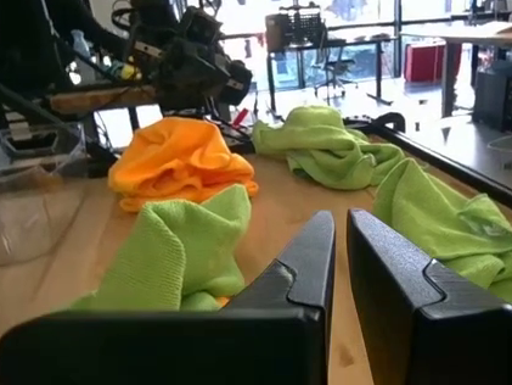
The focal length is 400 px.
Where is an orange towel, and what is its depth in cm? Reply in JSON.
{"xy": [179, 165], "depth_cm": 53.6}
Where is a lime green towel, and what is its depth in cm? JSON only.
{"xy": [173, 269], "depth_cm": 24.1}
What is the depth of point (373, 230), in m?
0.090
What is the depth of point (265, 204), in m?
0.547
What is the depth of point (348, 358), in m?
0.293
